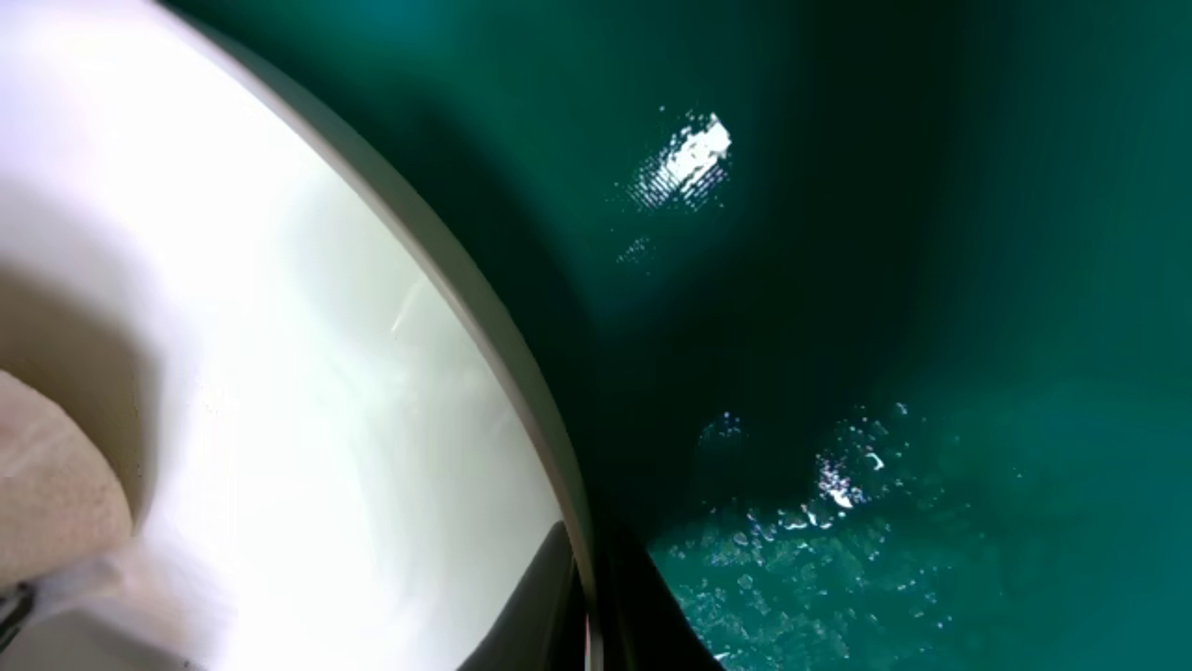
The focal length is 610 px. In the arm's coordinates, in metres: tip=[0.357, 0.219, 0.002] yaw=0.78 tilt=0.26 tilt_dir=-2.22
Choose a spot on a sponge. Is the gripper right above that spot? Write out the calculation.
Sponge: pixel (64, 504)
Where the gripper would land: (599, 527)
Error right in the image ≈ -0.117 m
Error up in the image ≈ -0.017 m (measured in the arm's xy plane; from this camera angle, the point appears above the landing spot)
Image right, in the arm's axes = (cos(yaw), sin(yaw)) = (cos(0.78), sin(0.78)) = (0.711, 0.703)
Image up, in the arm's axes = (-sin(yaw), cos(yaw)) = (-0.703, 0.711)
Move = error right × image right + error up × image up = -0.117 × (0.711, 0.703) + (-0.017) × (-0.703, 0.711) = (-0.071, -0.094) m
Goal = tip + move = (0.357, 0.219) + (-0.071, -0.094) = (0.286, 0.125) m
Length of the move = √((-0.071)² + (-0.094)²) = 0.118 m
Lined up (within 0.02 m)? 0.118 ≥ 0.02, so no
